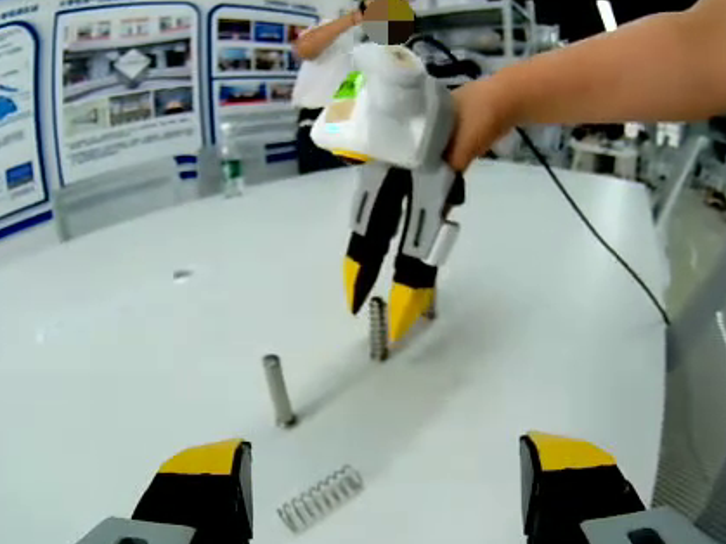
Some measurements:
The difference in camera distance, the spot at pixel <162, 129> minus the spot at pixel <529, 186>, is 80.7 cm.
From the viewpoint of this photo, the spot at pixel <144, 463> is 19.7 cm away.
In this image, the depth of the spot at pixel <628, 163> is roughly 333.9 cm.
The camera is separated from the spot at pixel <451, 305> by 38.9 cm.
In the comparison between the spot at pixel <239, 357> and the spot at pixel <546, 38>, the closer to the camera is the spot at pixel <239, 357>.
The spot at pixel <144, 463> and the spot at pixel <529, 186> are 116.0 cm apart.
